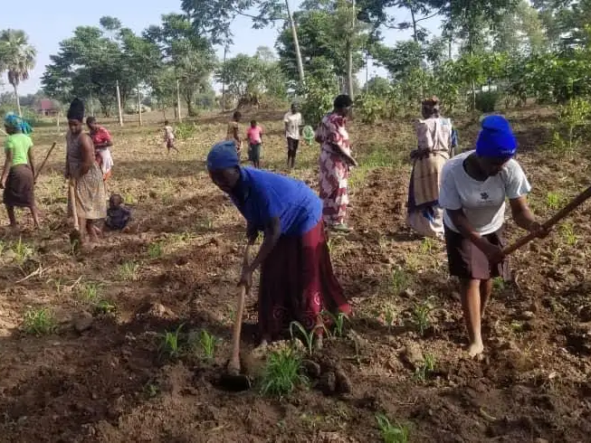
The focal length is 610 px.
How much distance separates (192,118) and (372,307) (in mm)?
28812

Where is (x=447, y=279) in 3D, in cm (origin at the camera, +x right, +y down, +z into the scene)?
(112, 43, 462)

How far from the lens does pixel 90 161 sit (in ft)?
18.7

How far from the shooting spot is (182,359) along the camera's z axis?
3387 mm

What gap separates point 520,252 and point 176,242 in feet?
10.6

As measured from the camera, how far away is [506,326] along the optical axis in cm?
384

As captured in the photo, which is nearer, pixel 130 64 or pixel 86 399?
pixel 86 399

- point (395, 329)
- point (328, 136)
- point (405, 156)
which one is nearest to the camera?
point (395, 329)

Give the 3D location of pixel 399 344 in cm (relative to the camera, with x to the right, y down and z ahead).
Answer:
(60, 72, 359)

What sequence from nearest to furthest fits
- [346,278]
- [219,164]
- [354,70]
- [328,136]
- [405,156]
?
[219,164] → [346,278] → [328,136] → [405,156] → [354,70]

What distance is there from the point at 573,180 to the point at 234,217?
447 cm

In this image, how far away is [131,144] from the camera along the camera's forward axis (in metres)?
18.1

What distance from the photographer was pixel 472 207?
3164 millimetres

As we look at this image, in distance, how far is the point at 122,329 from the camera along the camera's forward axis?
156 inches

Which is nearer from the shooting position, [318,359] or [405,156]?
[318,359]

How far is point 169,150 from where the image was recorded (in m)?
15.6

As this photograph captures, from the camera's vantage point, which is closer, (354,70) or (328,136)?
(328,136)

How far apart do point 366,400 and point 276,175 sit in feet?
4.00

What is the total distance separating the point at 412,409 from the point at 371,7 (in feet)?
90.7

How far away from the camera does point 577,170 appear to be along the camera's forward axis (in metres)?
8.89

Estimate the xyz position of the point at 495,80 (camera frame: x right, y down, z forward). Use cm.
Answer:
(576, -408, 1821)

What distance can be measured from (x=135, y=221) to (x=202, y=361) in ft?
14.1

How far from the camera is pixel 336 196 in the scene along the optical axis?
6158mm
